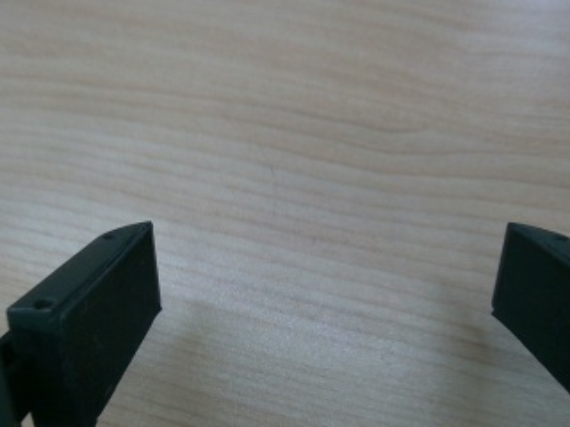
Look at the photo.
Given the surface at x=216, y=32 and the surface at x=47, y=157, return the one farther from the camera.
Depth comparison of the surface at x=216, y=32 and the surface at x=47, y=157: the farther is the surface at x=216, y=32.
What distance separates the surface at x=301, y=96 from the camera? A rough figure will do.
The distance from the camera to the surface at x=301, y=96 is 6 inches.
distance from the surface at x=430, y=212 to the surface at x=314, y=64? A rough figure will do.
From the surface at x=430, y=212 to the surface at x=314, y=64 it is 3 inches.
Which is the more distant of the surface at x=132, y=48 and the surface at x=248, y=331?
From the camera's viewpoint, the farther of the surface at x=132, y=48 and the surface at x=248, y=331 is the surface at x=132, y=48.
What's the range from the camera to the surface at x=314, y=64? A rough figure will do.
Relative to the camera, the surface at x=314, y=64 sits at a depth of 7 inches.
I'd like the distance from the camera to the surface at x=430, y=212. A rough figure will do.
In camera coordinates, the surface at x=430, y=212 has a depth of 5 inches.
How far from the surface at x=248, y=331 is the surface at x=216, y=32? A rough figure will do.
The surface at x=216, y=32 and the surface at x=248, y=331 are 5 inches apart.
